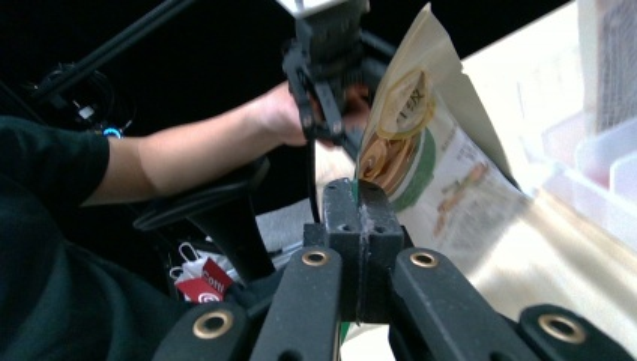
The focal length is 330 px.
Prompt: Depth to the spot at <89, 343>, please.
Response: around 25.6 cm

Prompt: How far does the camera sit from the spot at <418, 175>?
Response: around 13.3 cm

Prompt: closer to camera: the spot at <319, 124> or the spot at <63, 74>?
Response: the spot at <319, 124>

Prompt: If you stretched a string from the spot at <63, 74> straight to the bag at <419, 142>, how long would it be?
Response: around 128.9 cm

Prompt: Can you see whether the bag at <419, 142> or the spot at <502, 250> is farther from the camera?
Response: the spot at <502, 250>

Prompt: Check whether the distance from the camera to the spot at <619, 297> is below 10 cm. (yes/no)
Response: no

